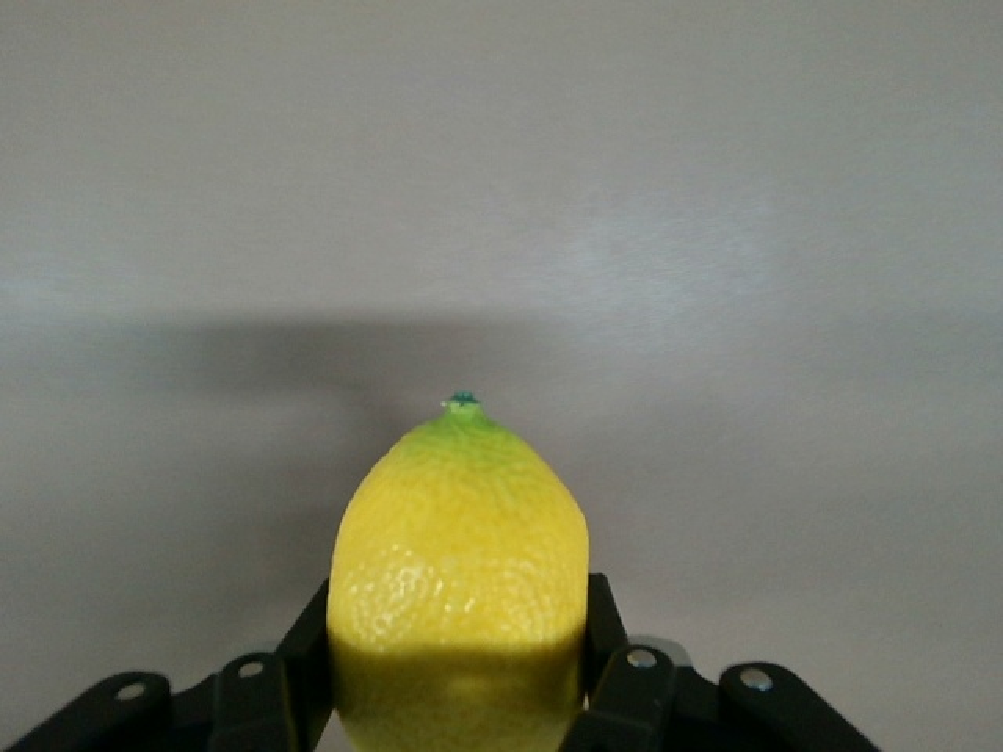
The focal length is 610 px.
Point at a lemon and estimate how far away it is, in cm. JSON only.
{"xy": [461, 556], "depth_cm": 11.5}
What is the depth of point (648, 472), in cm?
23.8
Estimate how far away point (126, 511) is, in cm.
23.6
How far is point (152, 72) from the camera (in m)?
0.220
